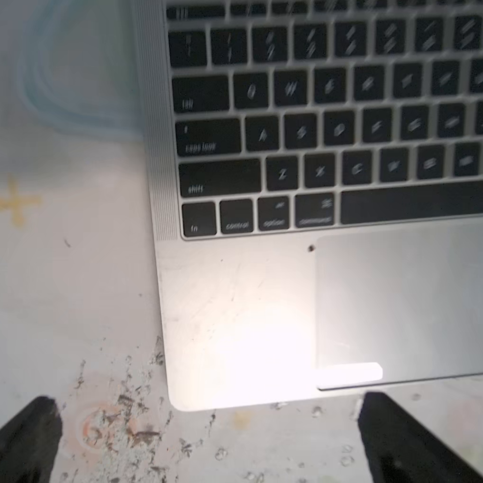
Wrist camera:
Would panning the wrist camera slightly right bring the trackpad nearer the image centre? Answer: yes
Scrolling through this picture from its upper end, which of the trackpad or the laptop do you come across first? Answer: the laptop
If objects in the photo were listed from top to bottom, which of the laptop or the trackpad would come later? Answer: the trackpad
Which side of the gripper, left or right, faces away from the laptop in the camera image? Answer: left
